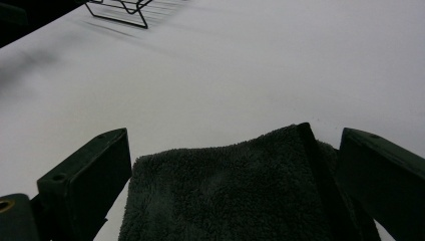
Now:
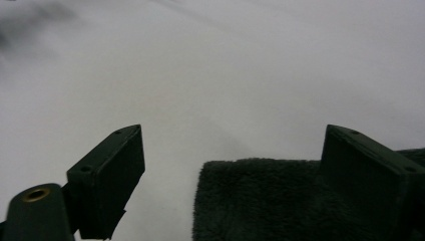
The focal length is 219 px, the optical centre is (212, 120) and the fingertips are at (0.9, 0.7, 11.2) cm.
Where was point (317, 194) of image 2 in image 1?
[219, 171]
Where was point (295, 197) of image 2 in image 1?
[200, 174]
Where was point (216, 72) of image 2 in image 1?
[164, 90]
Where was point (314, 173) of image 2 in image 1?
[217, 155]
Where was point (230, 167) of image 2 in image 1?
[153, 157]
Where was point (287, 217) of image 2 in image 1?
[192, 190]
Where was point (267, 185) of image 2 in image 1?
[178, 167]
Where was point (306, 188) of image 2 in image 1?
[210, 167]
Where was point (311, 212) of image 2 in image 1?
[212, 184]
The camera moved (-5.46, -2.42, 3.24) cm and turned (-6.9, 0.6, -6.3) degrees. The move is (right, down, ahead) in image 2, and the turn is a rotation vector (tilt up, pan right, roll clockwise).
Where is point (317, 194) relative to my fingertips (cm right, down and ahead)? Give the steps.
Match in image 1: (219, 171)
Lens distortion: small
Without the rotation = (219, 171) rotated by (6.9, -0.6, 6.3) degrees = (212, 144)
Shift in x = 212 - 317 = -105 px
Pixels from centre = 212 - 212 = 0 px
Depth = (focal length * move right - pixels from centre * move ahead) / shift = (219 * (-5.46) - 0 * 3.24) / (-105) = (-1195.74 - 0) / (-105) = -1195.74 / (-105) = 11.4 cm
Right of the camera = (x - centre x) * depth / focal length = (317 - 212) * 11.4 / 219 = 5.5 cm
Down from the camera = (y - centre y) * depth / focal length = (194 - 120) * 11.4 / 219 = 3.9 cm
Offset = (right, down, depth) - fingertips = (5.5, 3.9, 11.4) - (0.9, 0.7, 11.2) = (4.6, 3.2, 0.2) cm
If I closed now, would that point be between the fingertips? no
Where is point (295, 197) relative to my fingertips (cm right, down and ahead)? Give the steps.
Match in image 1: (200, 174)
Lens distortion: small
Without the rotation = (200, 174) rotated by (6.9, -0.6, 6.3) degrees = (194, 145)
Shift in x = 194 - 295 = -101 px
Pixels from centre = 194 - 212 = -18 px
Depth = (focal length * move right - pixels from centre * move ahead) / shift = (219 * (-5.46) - (-18) * 3.24) / (-101) = (-1195.74 - (-58.32)) / (-101) = -1137.42 / (-101) = 11.3 cm
Right of the camera = (x - centre x) * depth / focal length = (295 - 212) * 11.3 / 219 = 4.3 cm
Down from the camera = (y - centre y) * depth / focal length = (197 - 120) * 11.3 / 219 = 4.0 cm
Offset = (right, down, depth) - fingertips = (4.3, 4.0, 11.3) - (0.9, 0.7, 11.2) = (3.4, 3.3, 0.1) cm
If I closed now, would that point be between the fingertips? no
